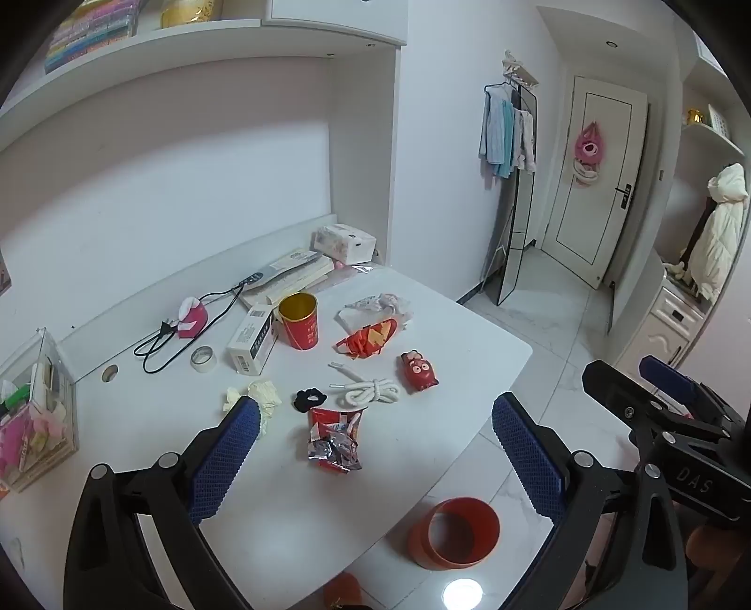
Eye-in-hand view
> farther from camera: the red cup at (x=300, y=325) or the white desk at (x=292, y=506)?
The red cup.
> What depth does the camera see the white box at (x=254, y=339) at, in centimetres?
Roughly 42.1 centimetres.
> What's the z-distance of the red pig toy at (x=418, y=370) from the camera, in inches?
Roughly 16.6 inches.
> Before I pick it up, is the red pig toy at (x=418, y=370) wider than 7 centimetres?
No.
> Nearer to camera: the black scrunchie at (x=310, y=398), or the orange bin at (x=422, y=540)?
The black scrunchie.
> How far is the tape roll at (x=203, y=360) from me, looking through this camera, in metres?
Roughly 0.445 metres.
